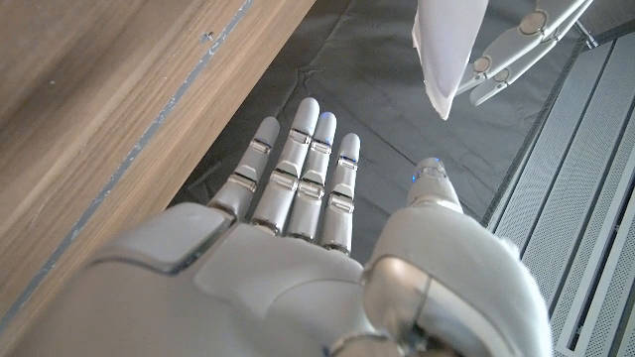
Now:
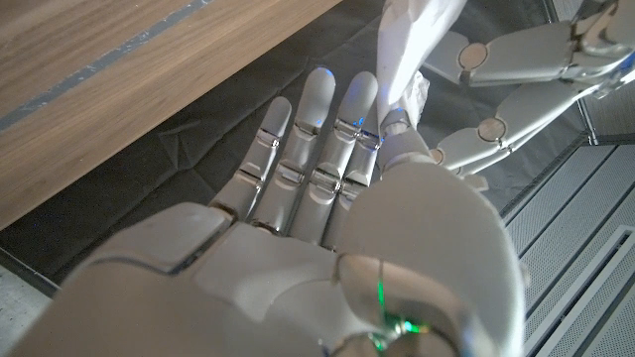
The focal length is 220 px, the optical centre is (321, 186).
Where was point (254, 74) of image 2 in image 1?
[255, 102]
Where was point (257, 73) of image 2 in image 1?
[257, 100]
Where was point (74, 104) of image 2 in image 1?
[128, 184]
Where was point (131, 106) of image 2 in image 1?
[166, 170]
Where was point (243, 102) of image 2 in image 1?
[253, 131]
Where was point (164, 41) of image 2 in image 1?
[186, 100]
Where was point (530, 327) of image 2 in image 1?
[586, 248]
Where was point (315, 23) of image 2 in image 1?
[294, 35]
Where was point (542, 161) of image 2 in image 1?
[547, 82]
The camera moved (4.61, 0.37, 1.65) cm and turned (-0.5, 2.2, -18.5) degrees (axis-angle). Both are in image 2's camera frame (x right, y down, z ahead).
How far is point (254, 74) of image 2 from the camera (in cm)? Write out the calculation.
In image 1: (255, 102)
Lens distortion: small, but non-square pixels can throw off triangulation
Depth ≈ 54.6 cm
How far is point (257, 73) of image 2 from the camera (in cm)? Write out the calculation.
In image 1: (257, 100)
Lens distortion: small, but non-square pixels can throw off triangulation
Depth ≈ 54.8 cm
